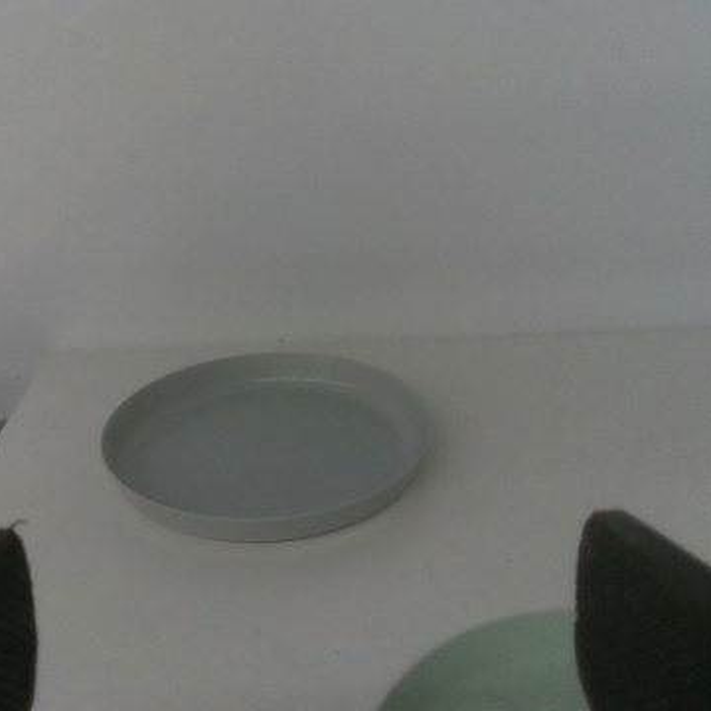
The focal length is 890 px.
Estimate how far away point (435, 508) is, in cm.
45.7
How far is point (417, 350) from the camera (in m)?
0.630
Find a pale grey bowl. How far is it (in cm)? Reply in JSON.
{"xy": [265, 443], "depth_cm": 52.7}
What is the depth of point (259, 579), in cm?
41.6
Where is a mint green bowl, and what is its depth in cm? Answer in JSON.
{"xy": [484, 670], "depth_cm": 35.8}
